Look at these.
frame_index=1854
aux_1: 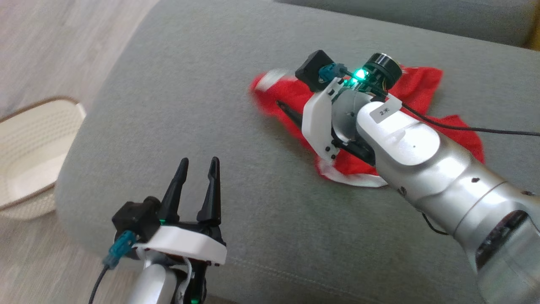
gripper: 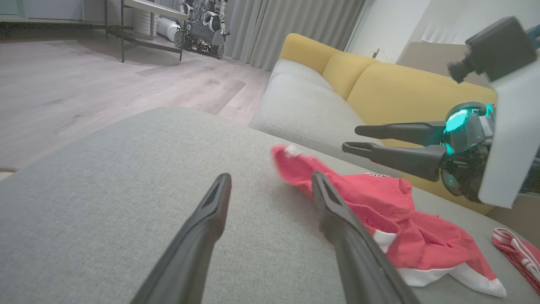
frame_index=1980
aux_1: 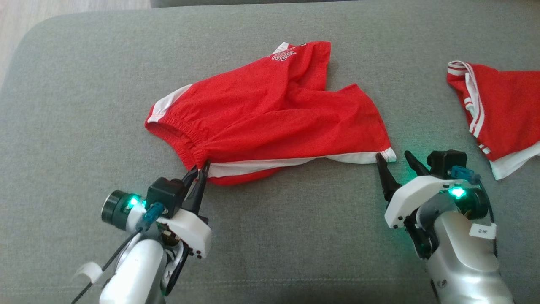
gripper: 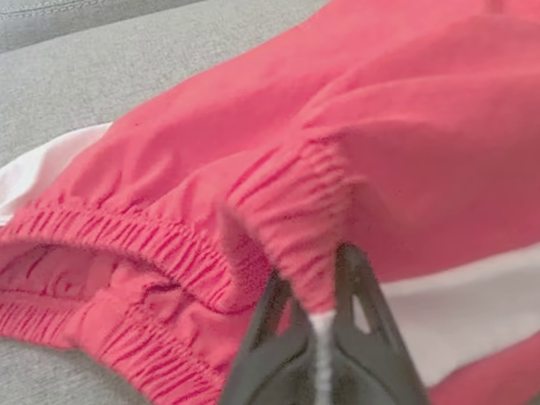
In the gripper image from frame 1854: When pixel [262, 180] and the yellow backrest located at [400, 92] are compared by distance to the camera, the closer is pixel [262, 180].
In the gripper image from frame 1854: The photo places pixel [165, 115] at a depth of 429 millimetres.
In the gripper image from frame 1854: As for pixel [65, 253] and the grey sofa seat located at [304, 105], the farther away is the grey sofa seat located at [304, 105].
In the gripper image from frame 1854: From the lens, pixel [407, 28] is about 1639 millimetres away.
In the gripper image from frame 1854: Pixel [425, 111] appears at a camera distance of 773 millimetres.
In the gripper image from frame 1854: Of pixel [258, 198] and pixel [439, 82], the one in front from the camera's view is pixel [258, 198].
